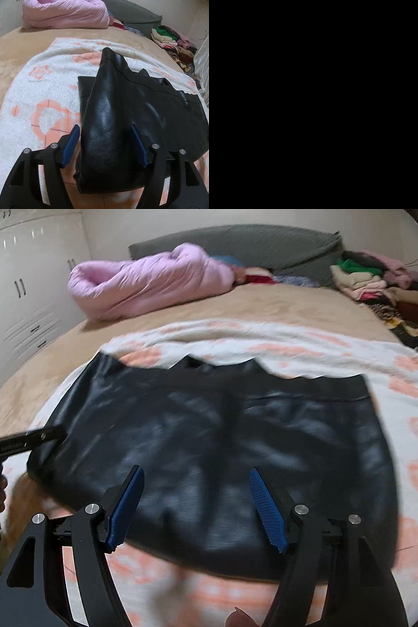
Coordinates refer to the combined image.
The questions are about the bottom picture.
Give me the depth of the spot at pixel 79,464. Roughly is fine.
20 centimetres

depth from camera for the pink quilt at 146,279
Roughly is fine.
71 centimetres

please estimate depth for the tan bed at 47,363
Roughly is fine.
63 centimetres

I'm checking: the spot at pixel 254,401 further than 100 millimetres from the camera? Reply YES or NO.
YES

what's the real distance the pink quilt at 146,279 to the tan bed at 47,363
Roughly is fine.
59 centimetres

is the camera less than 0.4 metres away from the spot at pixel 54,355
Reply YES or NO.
NO

